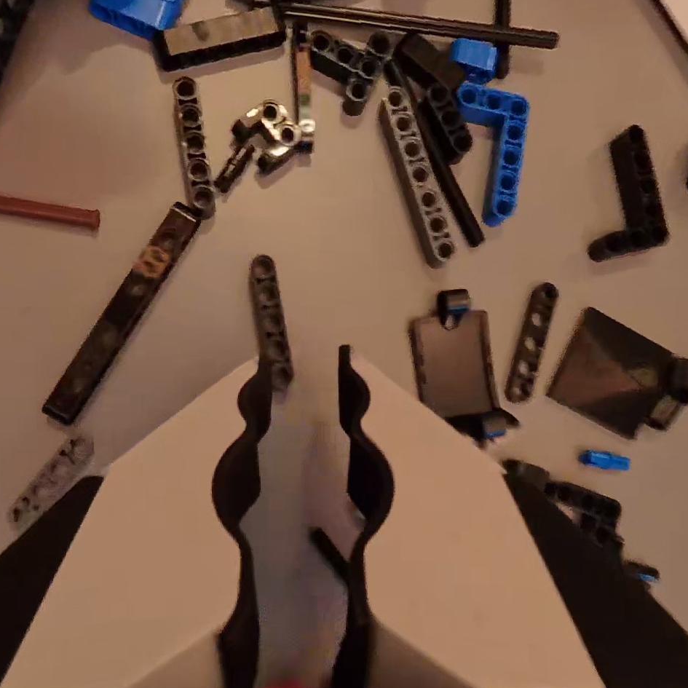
Prompt: depth from camera for the short black beam at column 271, row 317
[cm]
Response: 17.2

Prompt: please estimate depth for the spot at pixel column 49, row 73
[cm]
Response: 17.8

Prompt: I'd like the distance from the camera to the spot at pixel column 69, row 203. [cm]
Response: 17.2

Prompt: The spot at pixel column 455, row 183 — depth, in cm?
Response: 19.1

Prompt: What's the camera's distance to the spot at pixel column 609, row 309, in cm?
Response: 20.0

Prompt: Tell me how far it is between the spot at pixel column 207, row 309 and the short black beam at column 271, row 317. [cm]
Response: 2.0

Prompt: closer to camera: the spot at pixel column 395, row 642 or the spot at pixel column 207, row 309?
Response: spot at pixel column 395, row 642

